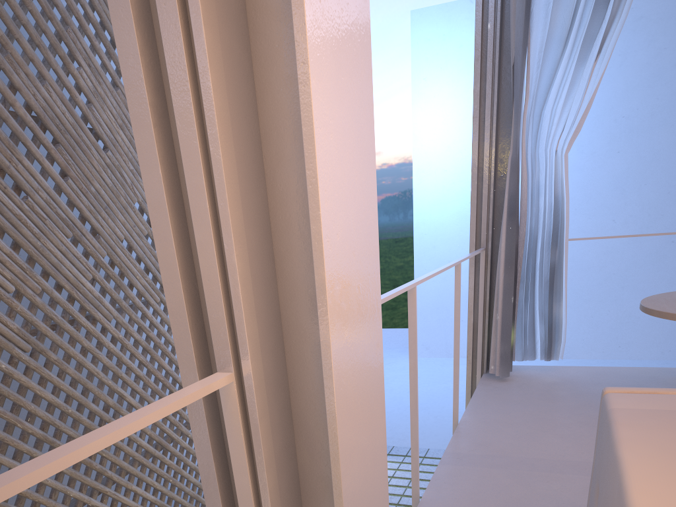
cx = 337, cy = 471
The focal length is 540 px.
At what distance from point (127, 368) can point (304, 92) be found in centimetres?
263

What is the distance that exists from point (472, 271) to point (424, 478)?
262 cm

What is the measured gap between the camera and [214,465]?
1.80 ft

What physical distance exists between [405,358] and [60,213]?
6.93 m

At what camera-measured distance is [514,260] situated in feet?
6.38

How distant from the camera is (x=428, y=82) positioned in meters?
7.14

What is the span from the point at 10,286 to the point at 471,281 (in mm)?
1728

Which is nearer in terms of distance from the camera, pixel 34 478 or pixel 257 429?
pixel 34 478

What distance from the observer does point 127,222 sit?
8.59ft

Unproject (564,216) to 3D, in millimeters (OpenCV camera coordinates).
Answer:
(825, -930, 1975)

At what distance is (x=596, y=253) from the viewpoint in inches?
286

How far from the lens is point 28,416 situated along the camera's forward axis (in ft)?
7.15

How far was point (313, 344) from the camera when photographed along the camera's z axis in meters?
0.53

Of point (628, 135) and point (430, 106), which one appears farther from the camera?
point (430, 106)

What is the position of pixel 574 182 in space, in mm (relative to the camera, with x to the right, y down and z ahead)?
(3052, -3742, 7023)

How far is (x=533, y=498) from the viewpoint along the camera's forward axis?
125cm

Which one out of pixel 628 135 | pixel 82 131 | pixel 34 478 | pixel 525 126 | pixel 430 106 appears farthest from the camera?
pixel 430 106

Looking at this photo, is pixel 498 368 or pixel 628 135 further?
pixel 628 135

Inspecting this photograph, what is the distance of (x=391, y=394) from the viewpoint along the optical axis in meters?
6.94

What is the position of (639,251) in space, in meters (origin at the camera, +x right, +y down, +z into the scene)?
(3.93, -2.88, 7.08)

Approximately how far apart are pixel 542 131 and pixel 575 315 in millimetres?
6417

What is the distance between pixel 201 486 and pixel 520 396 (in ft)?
6.99

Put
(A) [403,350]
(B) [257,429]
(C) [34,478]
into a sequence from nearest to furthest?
(C) [34,478] → (B) [257,429] → (A) [403,350]
